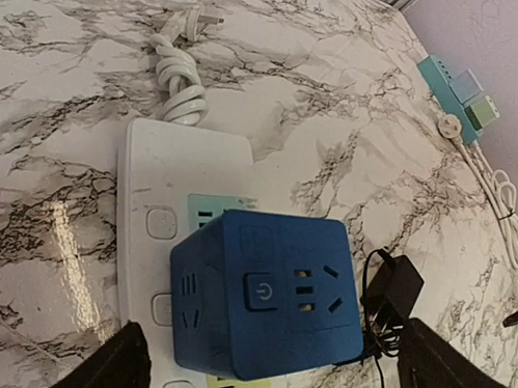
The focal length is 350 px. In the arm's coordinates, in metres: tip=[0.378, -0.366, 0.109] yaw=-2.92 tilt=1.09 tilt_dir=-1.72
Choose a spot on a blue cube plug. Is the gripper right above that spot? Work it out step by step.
Blue cube plug: at (265, 291)
Going straight down, the gripper lands at: (251, 344)
Gap right in the image ~ 0.004 m
Gap up in the image ~ 0.019 m
Image right, in the arm's axes = (cos(yaw), sin(yaw)) = (cos(-2.92), sin(-2.92)) = (-0.976, -0.220)
Image up, in the arm's axes = (-sin(yaw), cos(yaw)) = (0.220, -0.976)
Move = gap right * image right + gap up * image up = 0.004 * (-0.976, -0.220) + 0.019 * (0.220, -0.976) = (0.000, -0.019) m
Target = tip + move = (0.378, -0.366) + (0.000, -0.019) = (0.378, -0.385) m
Length of the move = sqrt(0.000**2 + (-0.019)**2) = 0.019 m
Lined up (within 0.02 m)? 0.019 < 0.02, so yes
